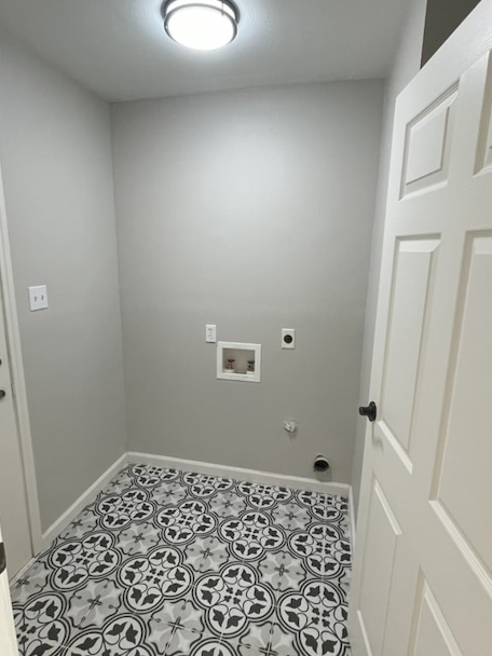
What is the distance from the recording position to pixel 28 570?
5.58ft

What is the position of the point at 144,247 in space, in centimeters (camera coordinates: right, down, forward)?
(-65, -50, 222)

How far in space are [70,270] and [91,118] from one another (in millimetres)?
867

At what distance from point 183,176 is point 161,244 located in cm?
42

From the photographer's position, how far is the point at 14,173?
154 centimetres

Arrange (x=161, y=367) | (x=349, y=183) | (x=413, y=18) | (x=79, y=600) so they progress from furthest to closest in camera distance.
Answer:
(x=161, y=367) > (x=349, y=183) > (x=79, y=600) > (x=413, y=18)

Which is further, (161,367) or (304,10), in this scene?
(161,367)

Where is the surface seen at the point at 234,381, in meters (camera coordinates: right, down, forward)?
(-0.08, 0.35, 2.30)

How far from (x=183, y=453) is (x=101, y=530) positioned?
692 millimetres

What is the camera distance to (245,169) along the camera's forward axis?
202 cm

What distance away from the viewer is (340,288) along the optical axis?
6.75 ft

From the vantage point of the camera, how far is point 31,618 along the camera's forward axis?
1466mm

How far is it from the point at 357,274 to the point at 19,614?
2280mm

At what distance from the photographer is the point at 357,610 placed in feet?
4.30

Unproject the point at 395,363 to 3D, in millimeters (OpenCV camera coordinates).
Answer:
(436, 104, 1051)

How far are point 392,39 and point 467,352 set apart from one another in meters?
1.49

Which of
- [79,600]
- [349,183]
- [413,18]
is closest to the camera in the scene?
[413,18]

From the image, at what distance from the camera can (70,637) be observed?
4.57ft

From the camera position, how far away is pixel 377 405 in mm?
1186

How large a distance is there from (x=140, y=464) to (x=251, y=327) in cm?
133

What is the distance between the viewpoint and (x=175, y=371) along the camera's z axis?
93.2 inches

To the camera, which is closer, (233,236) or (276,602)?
(276,602)
